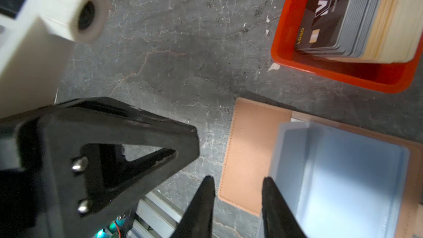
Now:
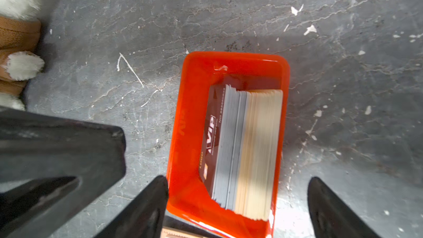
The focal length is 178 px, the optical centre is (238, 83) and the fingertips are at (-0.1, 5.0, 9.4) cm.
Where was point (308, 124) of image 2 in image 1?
out of view
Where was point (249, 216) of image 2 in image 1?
[382, 60]
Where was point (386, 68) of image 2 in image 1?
out of view
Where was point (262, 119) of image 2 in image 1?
out of view
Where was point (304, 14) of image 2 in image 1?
out of view
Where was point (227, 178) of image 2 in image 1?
[358, 24]
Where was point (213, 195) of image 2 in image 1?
[336, 44]
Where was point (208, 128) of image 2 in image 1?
out of view
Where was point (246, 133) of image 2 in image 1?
out of view
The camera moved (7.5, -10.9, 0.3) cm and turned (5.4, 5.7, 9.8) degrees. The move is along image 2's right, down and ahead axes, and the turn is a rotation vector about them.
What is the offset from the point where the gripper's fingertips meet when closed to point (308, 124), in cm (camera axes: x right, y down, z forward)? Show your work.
Same point in image 1: out of view, so can't triangulate
Estimated depth: about 15.9 cm
Right of the camera: about 6.2 cm
Down from the camera: about 3.4 cm
From the fingertips = (right, down, depth) - fingertips = (6.2, 3.4, 15.9) - (-0.1, 5.0, 9.4) = (6.3, -1.6, 6.5) cm
Would closing now pinch that exact spot? no
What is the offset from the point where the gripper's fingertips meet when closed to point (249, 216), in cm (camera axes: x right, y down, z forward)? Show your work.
Same point in image 1: (382, 60)
Lens distortion: small
Without the rotation = (382, 60) rotated by (-5.4, -5.7, -9.8) degrees = (349, 57)
Shift in y = 57 - 216 = -159 px
Pixels from centre = 57 - 83 = -26 px
Depth = (focal length * move down - pixels from centre * move ahead) / shift = (178 * (-10.9) - (-26) * 0.3) / (-159) = (-1940.2 - (-7.8)) / (-159) = -1932.4 / (-159) = 12.2 cm
Right of the camera: about 0.8 cm
Down from the camera: about 8.6 cm
From the fingertips = (right, down, depth) - fingertips = (0.8, 8.6, 12.2) - (-0.1, 5.0, 9.4) = (0.9, 3.6, 2.8) cm
Would closing now pinch that exact spot? no
